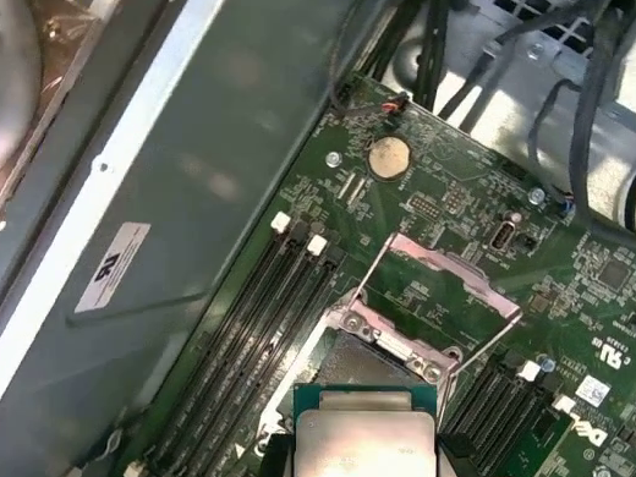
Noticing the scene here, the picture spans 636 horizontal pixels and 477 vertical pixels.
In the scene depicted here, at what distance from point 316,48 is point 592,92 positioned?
0.103 metres

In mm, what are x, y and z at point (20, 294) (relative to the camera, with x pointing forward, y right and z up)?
(106, -64, -12)

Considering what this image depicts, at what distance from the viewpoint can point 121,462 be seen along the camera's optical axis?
26.0cm

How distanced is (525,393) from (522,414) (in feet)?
0.037

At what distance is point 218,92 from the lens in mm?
145

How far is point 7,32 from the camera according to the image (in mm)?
282

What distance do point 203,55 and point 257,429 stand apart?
0.624 feet

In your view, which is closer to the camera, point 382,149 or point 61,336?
point 61,336

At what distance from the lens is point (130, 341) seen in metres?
0.189

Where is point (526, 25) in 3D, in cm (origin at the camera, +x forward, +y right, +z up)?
(23.6, 10.1, 10.4)

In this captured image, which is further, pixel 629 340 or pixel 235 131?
pixel 629 340

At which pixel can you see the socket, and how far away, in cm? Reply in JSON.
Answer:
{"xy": [369, 365], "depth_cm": 23.9}

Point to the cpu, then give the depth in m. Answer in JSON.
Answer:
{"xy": [363, 469], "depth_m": 0.143}

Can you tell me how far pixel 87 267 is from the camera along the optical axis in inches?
5.18

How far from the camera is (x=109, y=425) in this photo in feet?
0.744

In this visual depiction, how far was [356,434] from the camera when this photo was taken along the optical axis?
0.144m

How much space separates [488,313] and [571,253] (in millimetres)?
50

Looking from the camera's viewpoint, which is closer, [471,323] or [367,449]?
[367,449]

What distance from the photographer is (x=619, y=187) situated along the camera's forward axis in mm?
240
